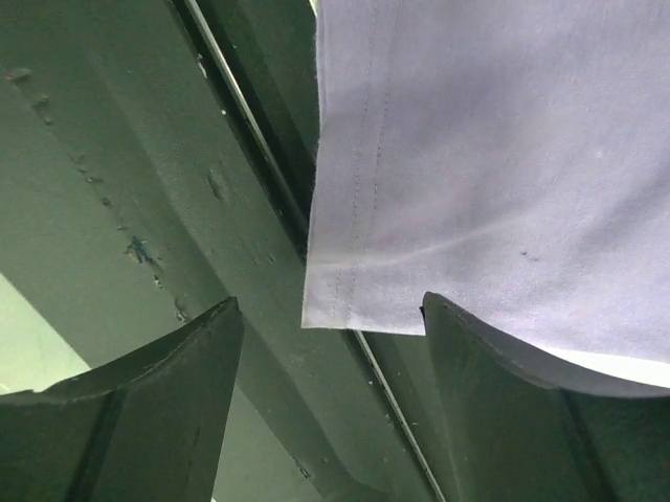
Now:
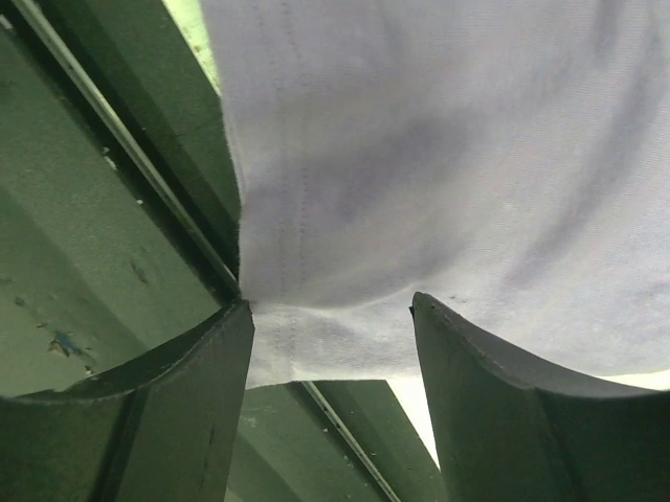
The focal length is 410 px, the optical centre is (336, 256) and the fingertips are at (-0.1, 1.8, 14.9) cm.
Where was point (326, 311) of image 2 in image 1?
[389, 254]
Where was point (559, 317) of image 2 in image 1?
[642, 289]
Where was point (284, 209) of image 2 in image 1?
[362, 132]
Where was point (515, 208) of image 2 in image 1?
[606, 157]
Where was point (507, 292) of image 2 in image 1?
[586, 253]
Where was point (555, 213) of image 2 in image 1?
[653, 167]
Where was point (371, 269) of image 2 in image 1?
[439, 207]
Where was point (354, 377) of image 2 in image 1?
[407, 327]
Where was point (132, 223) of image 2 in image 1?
[214, 133]
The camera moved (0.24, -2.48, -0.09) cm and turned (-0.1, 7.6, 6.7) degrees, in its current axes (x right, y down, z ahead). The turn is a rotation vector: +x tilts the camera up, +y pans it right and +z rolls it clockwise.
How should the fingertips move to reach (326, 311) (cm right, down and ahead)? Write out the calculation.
In image 1: (389, 254)
Lens distortion: small
Corrected for the turn = (389, 254) rotated by (0.1, -7.6, -6.7) degrees = (334, 250)
Parallax in y = 250 - 311 = -61 px
Pixels from centre = 250 - 256 = -6 px
Depth = (focal length * move down - pixels from centre * move ahead) / parallax = (410 * (-2.48) - (-6) * (-0.09)) / (-61) = (-1016.8 - 0.54) / (-61) = -1017.34 / (-61) = 16.7 cm
Right of the camera = (x - centre x) * depth / focal length = (326 - 336) * 16.7 / 410 = -0.4 cm
Down from the camera = (y - centre y) * depth / focal length = (311 - 256) * 16.7 / 410 = 2.2 cm
From the fingertips = (right, down, depth) - fingertips = (-0.4, 2.2, 16.7) - (-0.1, 1.8, 14.9) = (-0.3, 0.4, 1.8) cm
If I closed now, would that point be between the fingertips? maybe
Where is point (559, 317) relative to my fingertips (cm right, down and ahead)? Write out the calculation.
In image 1: (642, 289)
Lens distortion: small
Corrected for the turn = (642, 289) rotated by (0.1, -7.6, -6.7) degrees = (566, 256)
Parallax in y = 256 - 317 = -61 px
Pixels from centre = 256 - 256 = 0 px
Depth = (focal length * move down - pixels from centre * move ahead) / parallax = (410 * (-2.48) - 0 * (-0.09)) / (-61) = (-1016.8 - 0) / (-61) = -1016.8 / (-61) = 16.7 cm
Right of the camera = (x - centre x) * depth / focal length = (559 - 336) * 16.7 / 410 = 9.1 cm
Down from the camera = (y - centre y) * depth / focal length = (317 - 256) * 16.7 / 410 = 2.5 cm
From the fingertips = (right, down, depth) - fingertips = (9.1, 2.5, 16.7) - (-0.1, 1.8, 14.9) = (9.2, 0.7, 1.8) cm
If I closed now, would that point be between the fingertips? no
